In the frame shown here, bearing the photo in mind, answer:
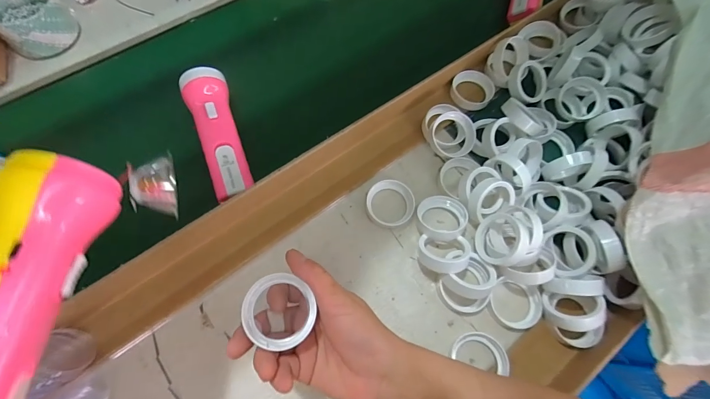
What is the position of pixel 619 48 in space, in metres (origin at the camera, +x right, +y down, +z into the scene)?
(0.351, -0.200, 0.461)

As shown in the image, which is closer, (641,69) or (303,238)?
(303,238)

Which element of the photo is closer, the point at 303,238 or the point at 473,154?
the point at 303,238

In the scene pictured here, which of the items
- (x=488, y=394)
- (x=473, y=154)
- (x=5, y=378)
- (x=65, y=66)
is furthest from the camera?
(x=65, y=66)

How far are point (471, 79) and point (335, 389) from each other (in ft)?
1.307

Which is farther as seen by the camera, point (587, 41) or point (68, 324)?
point (587, 41)

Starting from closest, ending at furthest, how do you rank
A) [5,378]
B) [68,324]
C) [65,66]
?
1. [5,378]
2. [68,324]
3. [65,66]

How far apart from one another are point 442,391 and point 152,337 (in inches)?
10.74

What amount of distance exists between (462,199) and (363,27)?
1.064 feet

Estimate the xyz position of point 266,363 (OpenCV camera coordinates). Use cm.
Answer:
(-6.0, 11.2, 23.7)

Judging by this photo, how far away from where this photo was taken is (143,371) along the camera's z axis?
325 millimetres

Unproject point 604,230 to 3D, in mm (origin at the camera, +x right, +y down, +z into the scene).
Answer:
(257, 32, 359)

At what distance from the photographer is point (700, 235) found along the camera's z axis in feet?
1.009

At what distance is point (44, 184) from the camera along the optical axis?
0.164 metres

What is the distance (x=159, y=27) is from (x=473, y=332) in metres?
0.562

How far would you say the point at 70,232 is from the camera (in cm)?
17.4

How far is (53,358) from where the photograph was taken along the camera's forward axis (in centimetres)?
31.0

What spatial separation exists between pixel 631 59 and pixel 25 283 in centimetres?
62.1

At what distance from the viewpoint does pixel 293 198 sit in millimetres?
384

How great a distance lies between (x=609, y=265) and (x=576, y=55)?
26.4 cm

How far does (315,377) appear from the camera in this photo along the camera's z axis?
0.871ft

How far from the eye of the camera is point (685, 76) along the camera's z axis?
1.216 ft

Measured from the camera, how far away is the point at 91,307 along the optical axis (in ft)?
1.089
